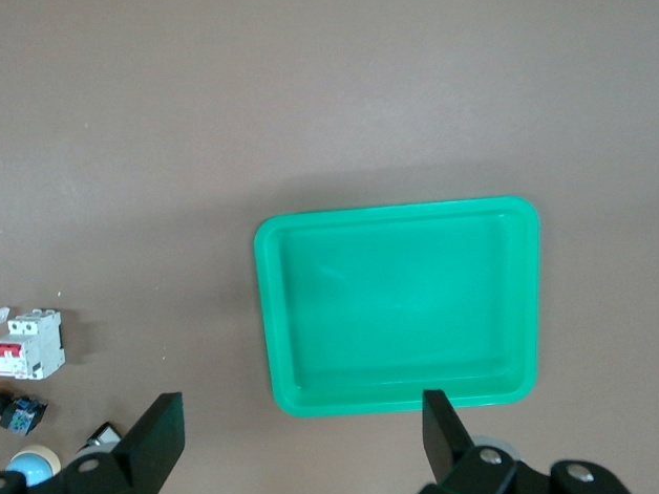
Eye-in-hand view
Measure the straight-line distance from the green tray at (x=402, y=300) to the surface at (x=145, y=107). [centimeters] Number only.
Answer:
38.8
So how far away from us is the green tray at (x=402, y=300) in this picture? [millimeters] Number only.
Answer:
515
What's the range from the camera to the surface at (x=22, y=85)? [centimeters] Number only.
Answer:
47.5
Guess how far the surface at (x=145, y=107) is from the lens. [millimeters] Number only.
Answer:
476
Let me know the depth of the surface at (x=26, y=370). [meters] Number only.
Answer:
0.477
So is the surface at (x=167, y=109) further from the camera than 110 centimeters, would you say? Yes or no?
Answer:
no
